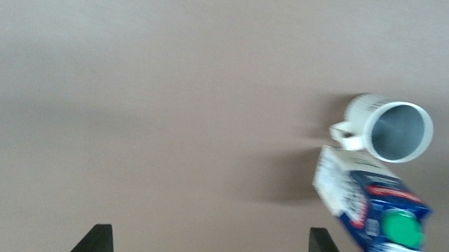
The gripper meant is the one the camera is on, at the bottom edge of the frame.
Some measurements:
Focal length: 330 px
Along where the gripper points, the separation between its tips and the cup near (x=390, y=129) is 36 centimetres.
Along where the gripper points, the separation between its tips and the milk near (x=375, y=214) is 19 centimetres.
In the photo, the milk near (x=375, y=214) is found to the right of the gripper.
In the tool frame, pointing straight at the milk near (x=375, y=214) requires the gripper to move down.
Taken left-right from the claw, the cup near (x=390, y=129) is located 26 centimetres to the right.
